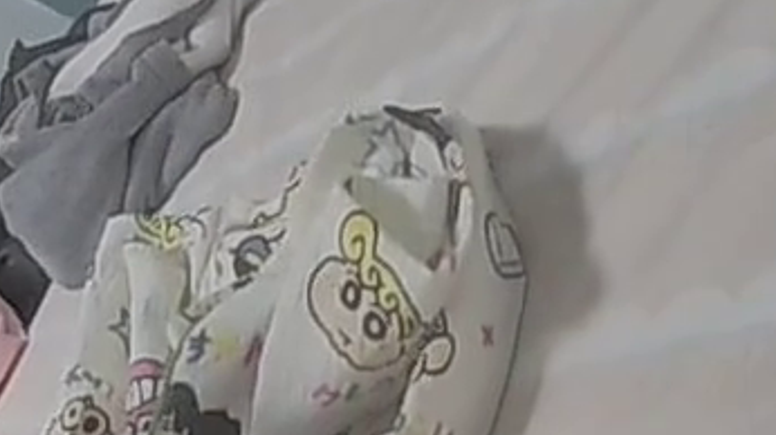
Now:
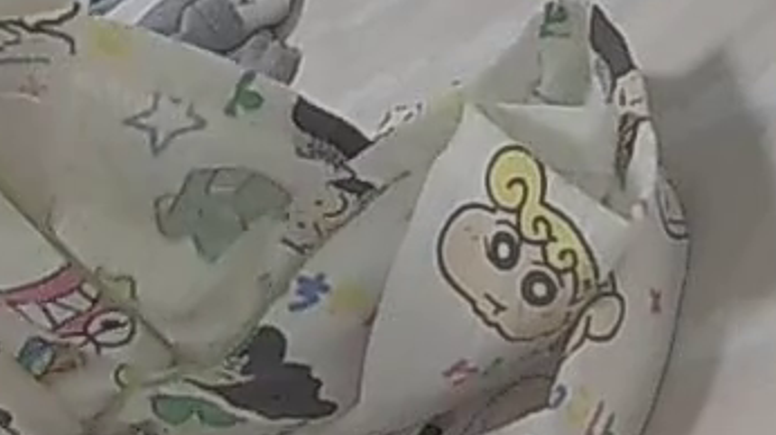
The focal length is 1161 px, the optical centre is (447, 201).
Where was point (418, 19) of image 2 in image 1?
[330, 67]
